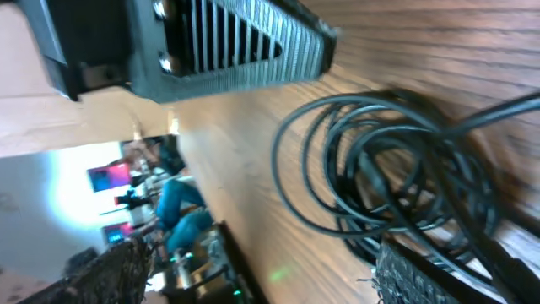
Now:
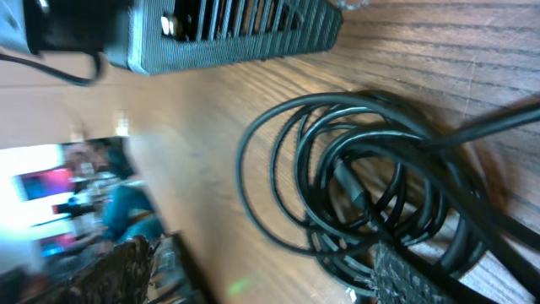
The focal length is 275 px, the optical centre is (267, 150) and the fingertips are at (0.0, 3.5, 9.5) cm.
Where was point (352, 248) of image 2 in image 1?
[375, 231]
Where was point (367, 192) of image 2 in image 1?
[387, 181]
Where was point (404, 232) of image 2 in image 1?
[420, 218]
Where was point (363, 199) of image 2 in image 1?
[384, 188]
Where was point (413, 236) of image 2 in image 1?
[427, 221]
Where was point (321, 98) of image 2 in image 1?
[343, 98]
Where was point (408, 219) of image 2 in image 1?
[425, 206]
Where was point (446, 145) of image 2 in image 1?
[451, 136]
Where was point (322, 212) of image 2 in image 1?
[349, 199]
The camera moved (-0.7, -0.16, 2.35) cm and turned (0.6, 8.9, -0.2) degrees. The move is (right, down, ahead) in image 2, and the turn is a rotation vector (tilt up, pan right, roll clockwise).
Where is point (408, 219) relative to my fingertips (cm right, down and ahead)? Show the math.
Same point in image 1: (425, 206)
Lens distortion: small
Without the rotation = (425, 206) rotated by (-0.6, -8.9, 0.2) degrees = (373, 205)
Parallax in x = 373 - 408 = -35 px
Pixels from centre = 373 - 267 = 106 px
Depth = (focal length * move right - pixels from centre * move ahead) / parallax = (275 * (-0.7) - 106 * 2.35) / (-35) = (-192.5 - 249.1) / (-35) = -441.6 / (-35) = 12.6 cm
Right of the camera = (x - centre x) * depth / focal length = (408 - 267) * 12.6 / 275 = 6.5 cm
Down from the camera = (y - centre y) * depth / focal length = (219 - 150) * 12.6 / 275 = 3.2 cm
From the fingertips = (right, down, depth) - fingertips = (6.5, 3.2, 12.6) - (0.0, 3.5, 9.5) = (6.5, -0.3, 3.1) cm
If I closed now, would that point be between the fingertips? no
